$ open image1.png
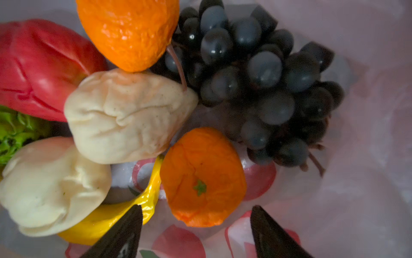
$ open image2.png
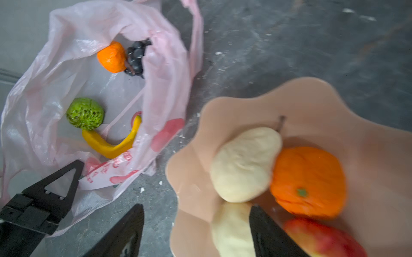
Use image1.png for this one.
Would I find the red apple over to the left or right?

left

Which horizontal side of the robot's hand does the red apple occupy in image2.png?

right

